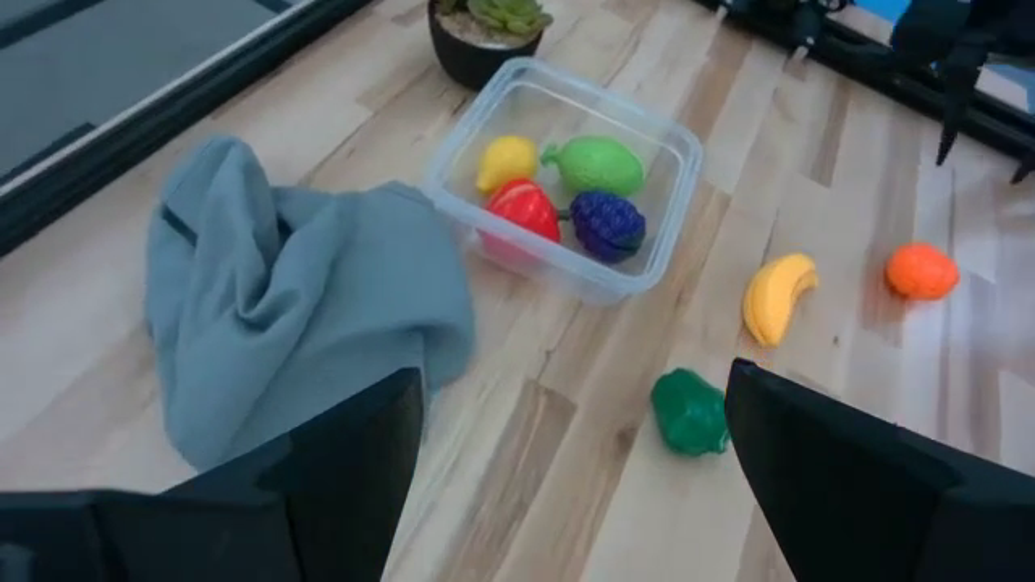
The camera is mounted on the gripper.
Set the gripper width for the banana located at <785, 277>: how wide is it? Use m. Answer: Around 0.035 m across.
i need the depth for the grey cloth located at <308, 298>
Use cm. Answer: Close to 27.6 cm.
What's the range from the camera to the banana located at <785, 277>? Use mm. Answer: I'd say 407 mm.
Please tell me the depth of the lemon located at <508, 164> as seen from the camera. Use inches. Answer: About 15.5 in.
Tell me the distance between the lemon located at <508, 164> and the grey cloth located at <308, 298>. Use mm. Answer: Close to 186 mm.
